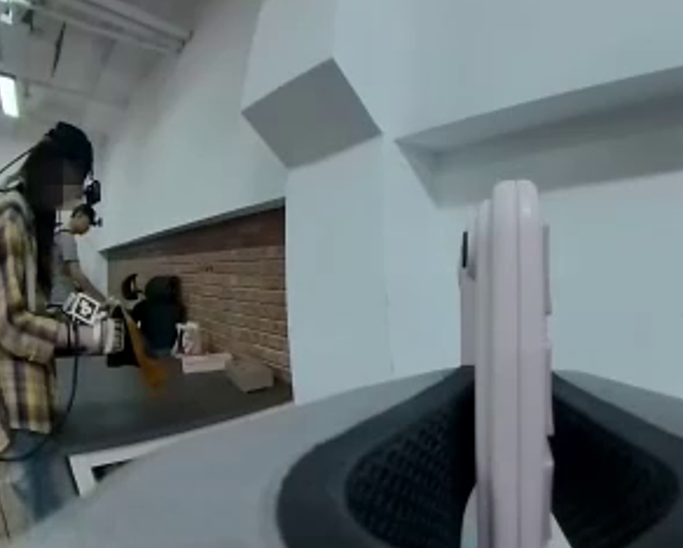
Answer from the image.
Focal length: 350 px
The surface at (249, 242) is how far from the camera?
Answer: Looks like 1.69 meters.
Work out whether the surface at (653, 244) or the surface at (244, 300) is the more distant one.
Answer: Probably the surface at (244, 300).
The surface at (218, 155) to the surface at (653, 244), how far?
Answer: approx 1.71 meters
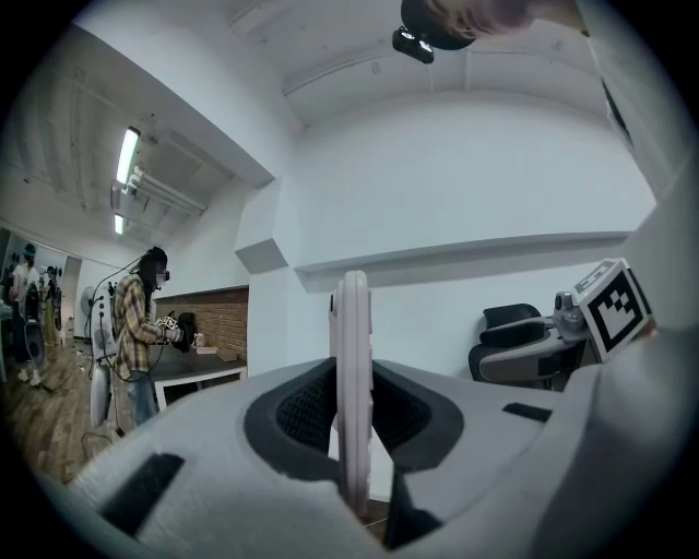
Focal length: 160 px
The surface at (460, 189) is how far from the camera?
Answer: Looks like 0.73 meters.
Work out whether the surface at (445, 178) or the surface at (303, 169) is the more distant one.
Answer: Probably the surface at (303, 169).
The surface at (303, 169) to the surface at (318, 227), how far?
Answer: approx 0.65 meters
